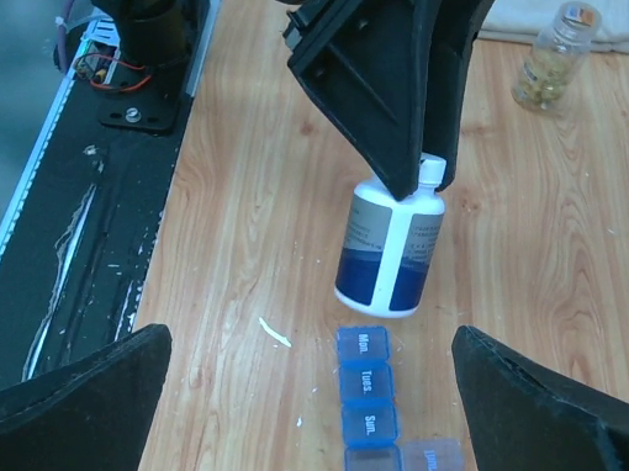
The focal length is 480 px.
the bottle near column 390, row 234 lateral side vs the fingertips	right
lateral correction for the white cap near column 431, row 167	right
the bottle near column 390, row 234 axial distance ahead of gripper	9.1 cm
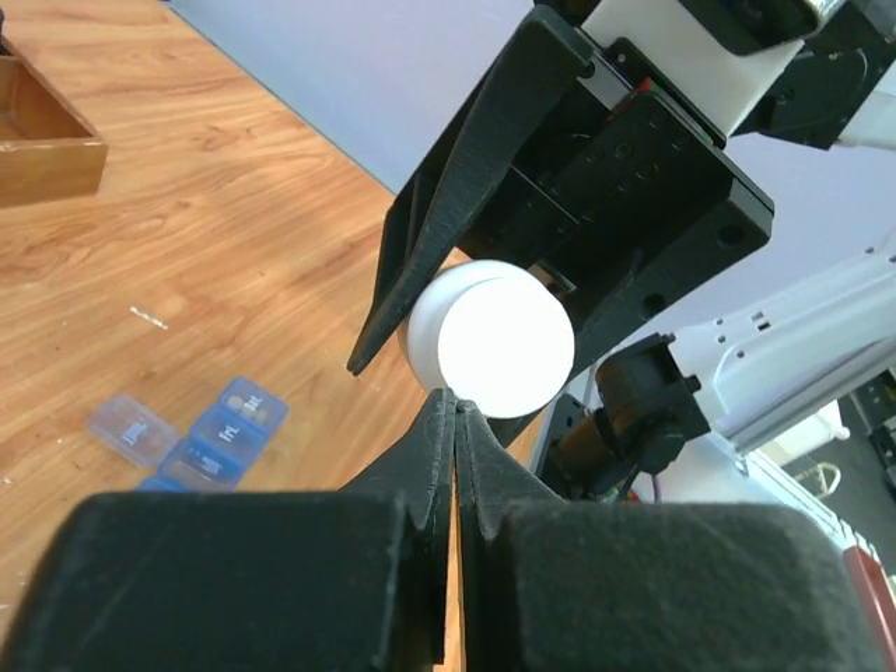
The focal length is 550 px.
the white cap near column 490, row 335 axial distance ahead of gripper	1.4 cm
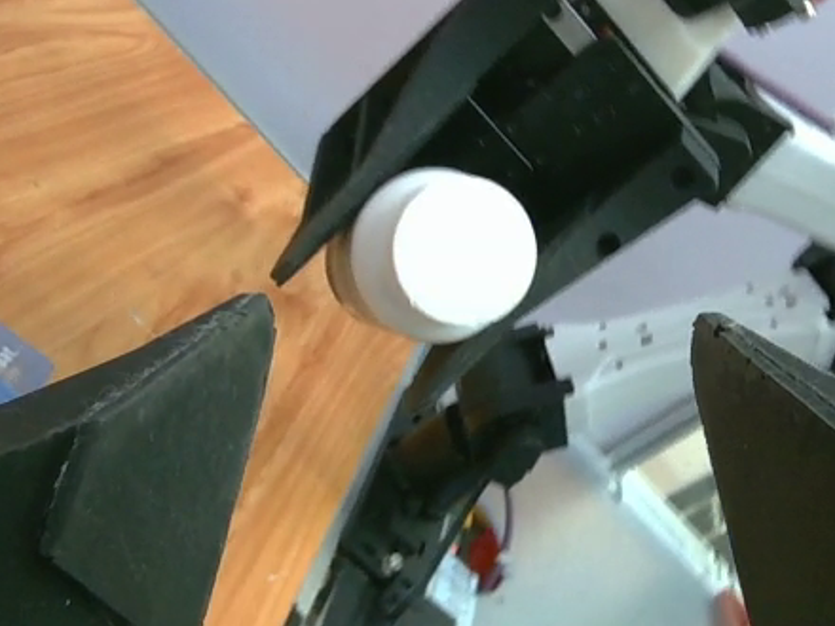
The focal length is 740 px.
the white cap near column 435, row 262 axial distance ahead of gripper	3.3 cm
